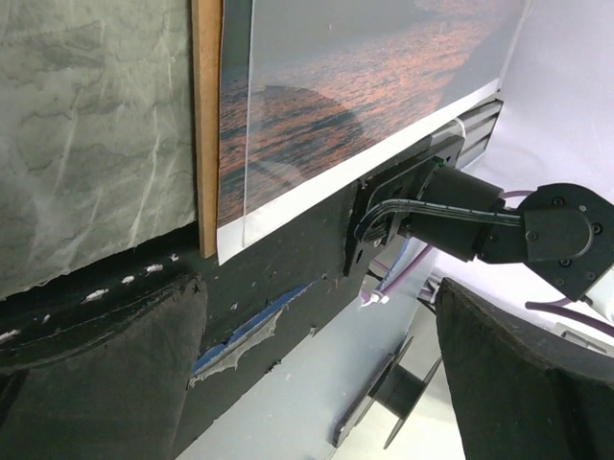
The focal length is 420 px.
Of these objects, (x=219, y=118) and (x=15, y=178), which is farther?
(x=219, y=118)

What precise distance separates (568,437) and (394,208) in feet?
0.715

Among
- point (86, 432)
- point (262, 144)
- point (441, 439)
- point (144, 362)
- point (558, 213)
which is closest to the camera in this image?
point (86, 432)

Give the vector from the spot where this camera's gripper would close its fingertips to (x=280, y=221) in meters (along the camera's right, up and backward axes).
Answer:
(-0.016, 0.022, -0.029)

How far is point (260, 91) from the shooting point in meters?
0.135

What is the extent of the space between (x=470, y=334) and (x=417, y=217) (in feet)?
0.674

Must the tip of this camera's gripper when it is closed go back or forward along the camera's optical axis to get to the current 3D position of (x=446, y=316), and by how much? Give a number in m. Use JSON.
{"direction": "back", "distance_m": 0.021}

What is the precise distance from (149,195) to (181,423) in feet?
0.378

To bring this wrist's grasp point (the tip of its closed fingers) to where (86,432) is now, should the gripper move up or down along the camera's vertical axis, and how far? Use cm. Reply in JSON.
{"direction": "down", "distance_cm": 2.0}

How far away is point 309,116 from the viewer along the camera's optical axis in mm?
164

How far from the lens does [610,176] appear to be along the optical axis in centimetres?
48.7

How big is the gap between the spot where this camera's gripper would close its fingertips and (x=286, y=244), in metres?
0.056

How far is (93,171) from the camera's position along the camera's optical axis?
0.340ft

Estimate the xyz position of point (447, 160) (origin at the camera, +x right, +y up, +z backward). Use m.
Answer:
(0.126, 0.062, -0.362)

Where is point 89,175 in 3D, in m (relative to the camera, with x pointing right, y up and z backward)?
(-0.052, 0.013, -0.103)

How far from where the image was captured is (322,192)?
201 millimetres

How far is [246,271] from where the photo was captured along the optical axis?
7.20 inches

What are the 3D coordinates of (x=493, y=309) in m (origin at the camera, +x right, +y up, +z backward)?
(0.048, -0.021, -0.104)

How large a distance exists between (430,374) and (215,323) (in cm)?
64.9

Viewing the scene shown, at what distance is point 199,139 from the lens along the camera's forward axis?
0.404 ft

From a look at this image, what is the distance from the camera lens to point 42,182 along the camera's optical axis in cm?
9.5

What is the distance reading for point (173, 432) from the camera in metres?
0.122

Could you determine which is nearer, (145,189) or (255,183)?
(145,189)

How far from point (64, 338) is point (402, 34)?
0.187 m

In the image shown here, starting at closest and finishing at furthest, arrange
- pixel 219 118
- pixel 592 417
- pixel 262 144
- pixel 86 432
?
pixel 592 417 → pixel 86 432 → pixel 219 118 → pixel 262 144

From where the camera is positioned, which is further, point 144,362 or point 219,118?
point 219,118

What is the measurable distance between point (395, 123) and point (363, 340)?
0.269 m
